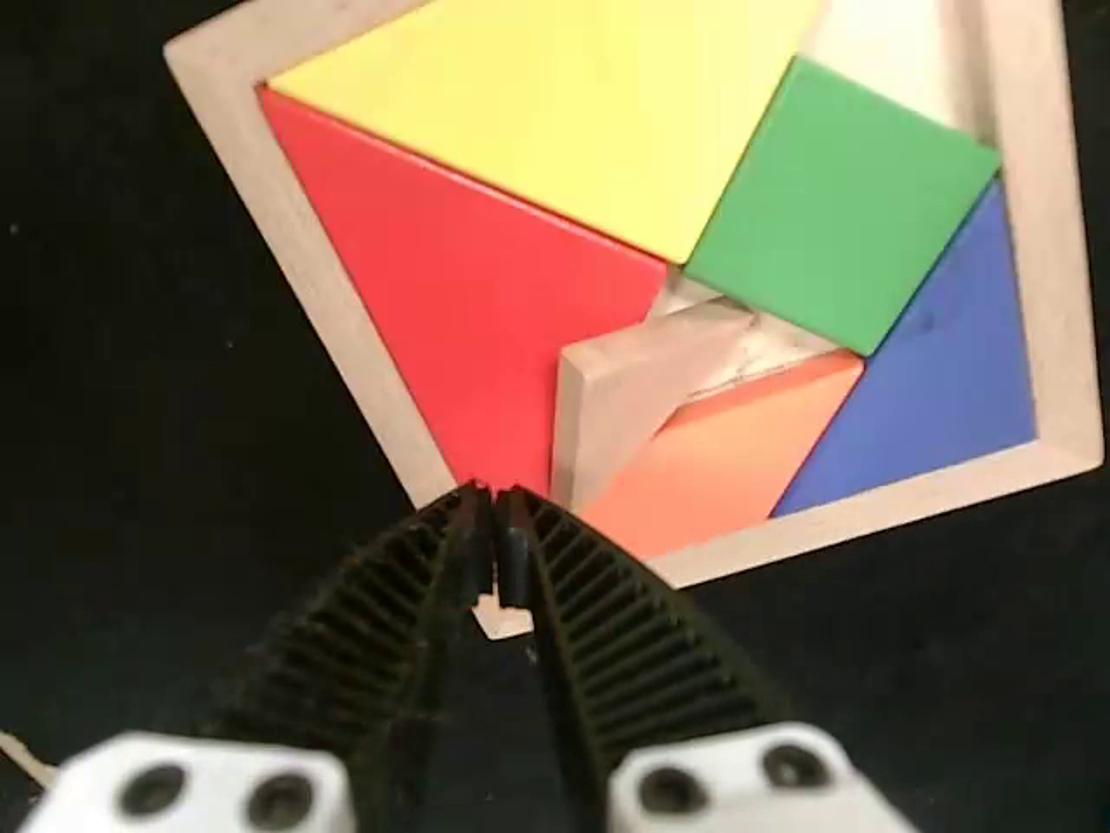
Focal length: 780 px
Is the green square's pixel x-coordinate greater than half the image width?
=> Yes.
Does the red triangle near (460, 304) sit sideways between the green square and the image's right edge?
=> No.
